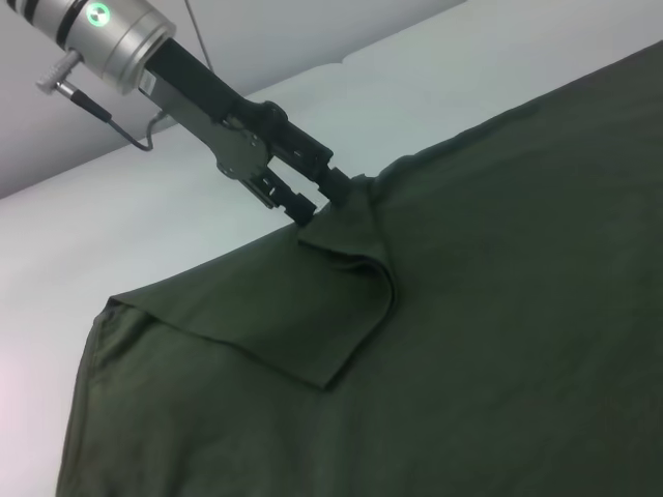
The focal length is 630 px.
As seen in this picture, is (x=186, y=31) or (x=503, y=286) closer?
(x=503, y=286)

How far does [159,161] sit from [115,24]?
0.308 metres

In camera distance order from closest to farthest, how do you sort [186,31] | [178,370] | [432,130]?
1. [178,370]
2. [432,130]
3. [186,31]

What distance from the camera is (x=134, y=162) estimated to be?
0.706 meters

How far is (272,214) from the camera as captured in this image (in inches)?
20.96

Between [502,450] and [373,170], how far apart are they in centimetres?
31.2

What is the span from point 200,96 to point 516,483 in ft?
0.977

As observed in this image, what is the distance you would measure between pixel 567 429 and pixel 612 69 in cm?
42.5

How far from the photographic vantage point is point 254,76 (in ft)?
2.677

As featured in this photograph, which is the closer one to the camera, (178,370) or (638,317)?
(638,317)

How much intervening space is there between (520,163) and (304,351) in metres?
0.244

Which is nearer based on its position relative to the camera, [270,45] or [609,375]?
[609,375]

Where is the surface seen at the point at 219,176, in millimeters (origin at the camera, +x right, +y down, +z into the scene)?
(-118, -74, 623)

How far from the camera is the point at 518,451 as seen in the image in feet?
0.955

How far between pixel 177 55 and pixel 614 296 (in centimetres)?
30.7

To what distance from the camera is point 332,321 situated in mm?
396

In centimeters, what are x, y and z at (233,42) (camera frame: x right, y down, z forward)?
(-12.9, -25.9, 78.5)

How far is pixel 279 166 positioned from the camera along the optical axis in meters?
0.607

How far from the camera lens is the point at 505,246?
41.8 centimetres

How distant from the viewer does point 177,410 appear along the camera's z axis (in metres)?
0.366

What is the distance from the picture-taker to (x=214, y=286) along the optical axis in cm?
45.8

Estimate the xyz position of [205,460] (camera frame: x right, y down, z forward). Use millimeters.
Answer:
(-69, 110, 331)

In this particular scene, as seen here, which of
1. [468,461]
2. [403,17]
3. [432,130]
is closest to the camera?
[468,461]
